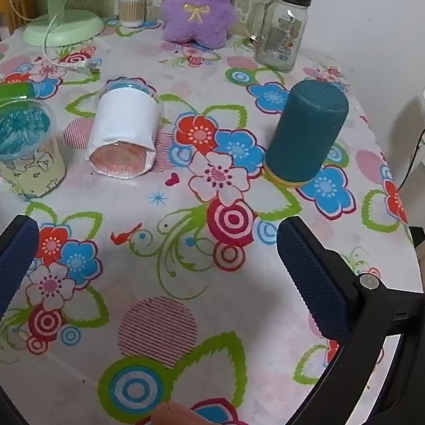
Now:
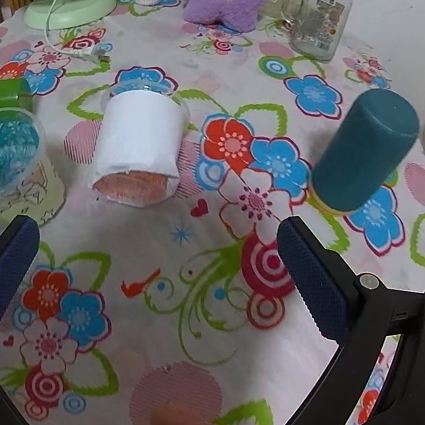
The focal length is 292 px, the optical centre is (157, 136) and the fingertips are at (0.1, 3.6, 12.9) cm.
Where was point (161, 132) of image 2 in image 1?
[142, 115]
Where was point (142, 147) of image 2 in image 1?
[128, 126]
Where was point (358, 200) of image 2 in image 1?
[306, 174]
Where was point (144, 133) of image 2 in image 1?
[129, 116]
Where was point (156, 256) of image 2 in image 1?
[138, 213]
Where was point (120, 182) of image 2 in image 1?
[110, 156]
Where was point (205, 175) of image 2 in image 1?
[177, 156]
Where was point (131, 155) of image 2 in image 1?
[119, 131]
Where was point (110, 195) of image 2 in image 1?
[102, 169]
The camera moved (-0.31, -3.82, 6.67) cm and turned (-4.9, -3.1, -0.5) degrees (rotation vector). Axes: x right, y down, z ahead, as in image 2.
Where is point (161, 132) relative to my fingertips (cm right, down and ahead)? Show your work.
In image 1: (142, 115)
Lens distortion: small
With the camera's turn undone = (142, 115) rotated by (4.9, 3.1, 0.5) degrees = (158, 90)
Shift in y = 90 - 132 = -42 px
Pixels from centre = 90 - 136 = -46 px
Depth = (focal length * move down - pixels from centre * move ahead) / shift = (292 * (-3.82) - (-46) * 6.67) / (-42) = (-1115.44 - (-306.82)) / (-42) = -808.62 / (-42) = 19.3 cm
Right of the camera = (x - centre x) * depth / focal length = (161 - 157) * 19.3 / 292 = 0.3 cm
Down from the camera = (y - centre y) * depth / focal length = (132 - 136) * 19.3 / 292 = -0.3 cm
Offset = (right, down, depth) - fingertips = (0.3, -0.3, 19.3) - (0.1, 3.6, 12.9) = (0.2, -3.9, 6.4) cm
Would the fingertips close on that exact spot? no
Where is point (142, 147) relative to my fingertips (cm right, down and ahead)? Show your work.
In image 1: (128, 126)
Lens distortion: small
With the camera's turn undone = (128, 126) rotated by (4.9, 3.1, 0.5) degrees = (144, 101)
Shift in y = 101 - 147 = -46 px
Pixels from centre = 101 - 136 = -35 px
Depth = (focal length * move down - pixels from centre * move ahead) / shift = (292 * (-3.82) - (-35) * 6.67) / (-46) = (-1115.44 - (-233.45)) / (-46) = -881.99 / (-46) = 19.2 cm
Right of the camera = (x - centre x) * depth / focal length = (142 - 157) * 19.2 / 292 = -1.0 cm
Down from the camera = (y - centre y) * depth / focal length = (147 - 136) * 19.2 / 292 = 0.7 cm
Offset = (right, down, depth) - fingertips = (-1.0, 0.7, 19.2) - (0.1, 3.6, 12.9) = (-1.1, -2.9, 6.3) cm
Would the fingertips close on that exact spot? no
